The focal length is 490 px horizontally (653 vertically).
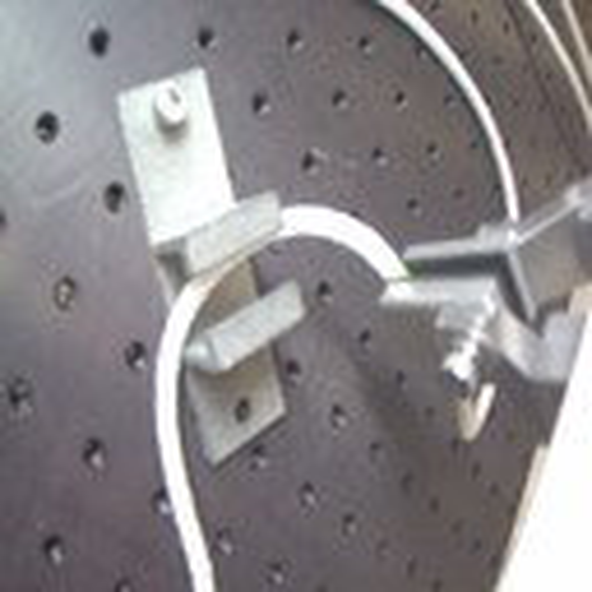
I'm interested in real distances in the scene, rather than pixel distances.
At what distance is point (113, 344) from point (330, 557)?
102 millimetres

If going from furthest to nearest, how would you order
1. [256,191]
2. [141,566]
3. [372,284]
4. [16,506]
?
[372,284] > [256,191] > [141,566] > [16,506]

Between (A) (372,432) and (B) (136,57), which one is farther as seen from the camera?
(A) (372,432)

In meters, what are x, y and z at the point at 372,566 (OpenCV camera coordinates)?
(0.030, 0.083, 0.189)

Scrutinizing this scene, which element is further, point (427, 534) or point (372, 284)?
point (427, 534)

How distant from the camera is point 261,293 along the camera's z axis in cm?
15.7

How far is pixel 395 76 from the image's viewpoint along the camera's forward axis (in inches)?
7.60

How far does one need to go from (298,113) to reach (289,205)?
2.5 centimetres

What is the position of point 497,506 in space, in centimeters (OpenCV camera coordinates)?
(10.9, 8.6, 24.6)

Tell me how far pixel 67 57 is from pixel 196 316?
0.07 metres

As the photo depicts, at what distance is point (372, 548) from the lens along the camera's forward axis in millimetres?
188

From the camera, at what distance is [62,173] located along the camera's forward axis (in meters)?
0.12

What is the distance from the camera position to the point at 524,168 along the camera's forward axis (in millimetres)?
260

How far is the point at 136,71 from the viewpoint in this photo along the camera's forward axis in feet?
0.43

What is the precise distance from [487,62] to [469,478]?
6.50 inches

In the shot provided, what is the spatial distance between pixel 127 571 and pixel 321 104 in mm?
134

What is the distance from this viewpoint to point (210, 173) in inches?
5.60

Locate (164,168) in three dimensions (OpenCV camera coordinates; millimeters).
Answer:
(-39, -28, 133)

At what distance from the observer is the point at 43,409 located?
117 millimetres

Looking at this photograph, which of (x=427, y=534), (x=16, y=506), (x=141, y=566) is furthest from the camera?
(x=427, y=534)

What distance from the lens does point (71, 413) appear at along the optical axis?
0.12 meters

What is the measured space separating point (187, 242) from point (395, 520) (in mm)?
134

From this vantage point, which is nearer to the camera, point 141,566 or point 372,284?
point 141,566
